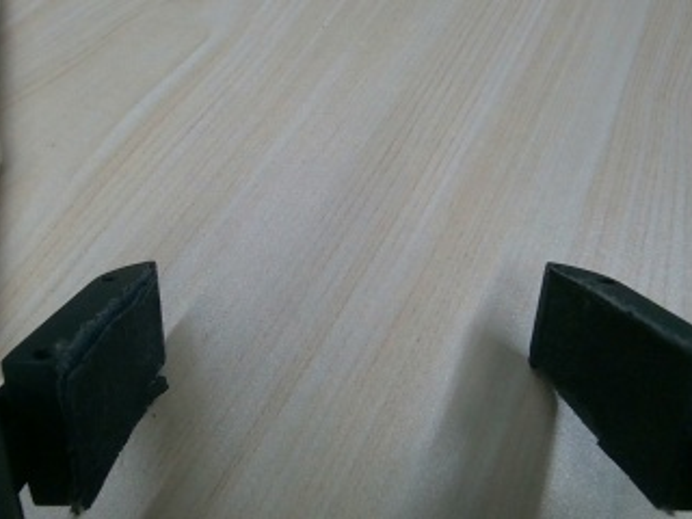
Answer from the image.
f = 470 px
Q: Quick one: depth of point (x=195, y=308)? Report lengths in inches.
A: Roughly 4.2 inches
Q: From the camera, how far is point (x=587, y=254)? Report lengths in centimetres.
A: Roughly 12.3 centimetres
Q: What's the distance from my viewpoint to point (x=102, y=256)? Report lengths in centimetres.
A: Roughly 11.0 centimetres
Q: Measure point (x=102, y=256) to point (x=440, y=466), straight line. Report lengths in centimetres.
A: Roughly 9.0 centimetres
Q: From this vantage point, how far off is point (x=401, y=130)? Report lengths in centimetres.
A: Roughly 13.7 centimetres
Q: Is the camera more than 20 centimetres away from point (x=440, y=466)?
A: No
